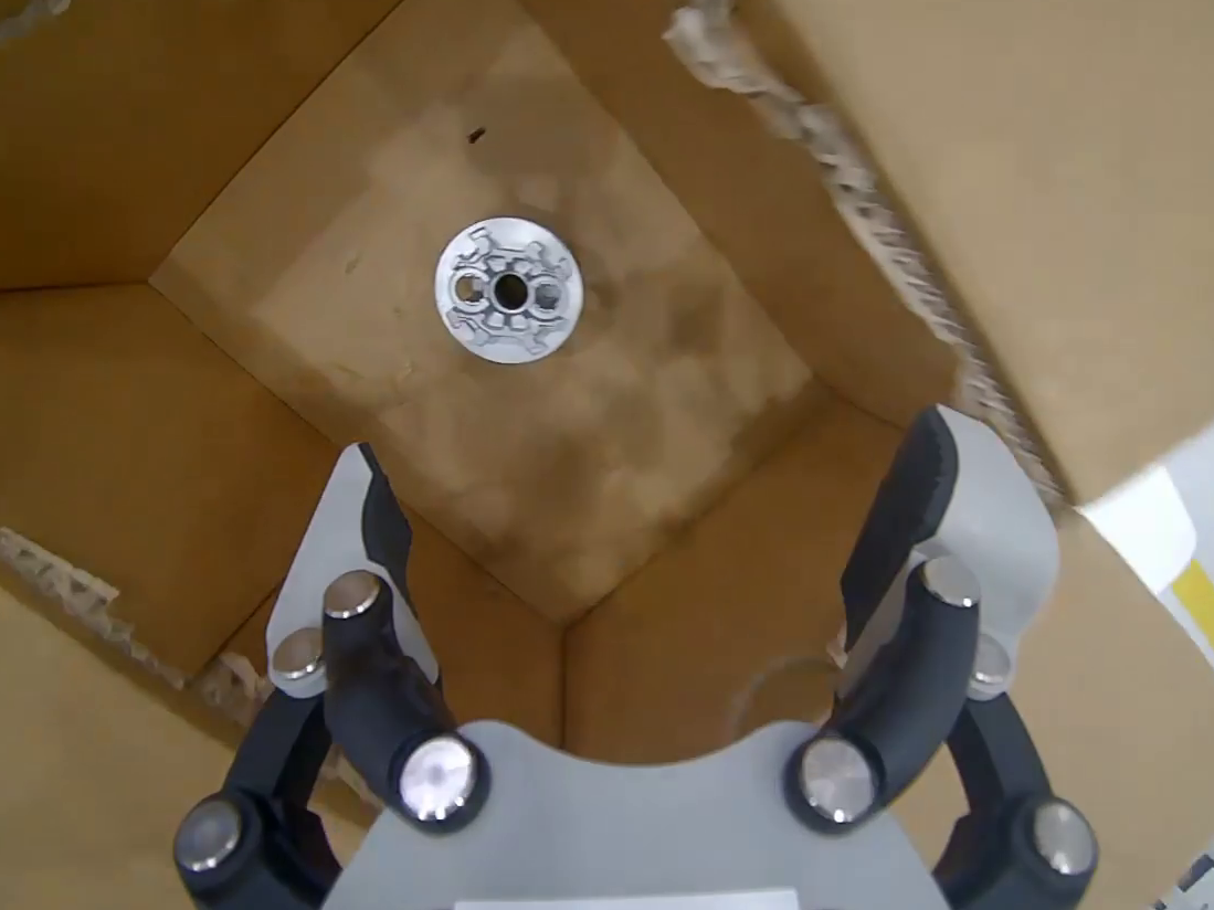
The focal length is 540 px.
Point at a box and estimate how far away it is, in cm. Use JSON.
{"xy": [1073, 182], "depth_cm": 13.3}
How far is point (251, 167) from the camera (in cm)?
24.1
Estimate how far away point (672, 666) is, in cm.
23.5
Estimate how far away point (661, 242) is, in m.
0.278
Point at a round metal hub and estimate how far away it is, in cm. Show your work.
Pixel: (508, 287)
Edge pixels: (435, 290), (582, 290)
Size in the image = 582 − 435 = 147 px
Real size ≈ 6.3 cm
Depth = focal length × real size / size in the image = 540 × 6.3 / 147 = 23.1 cm
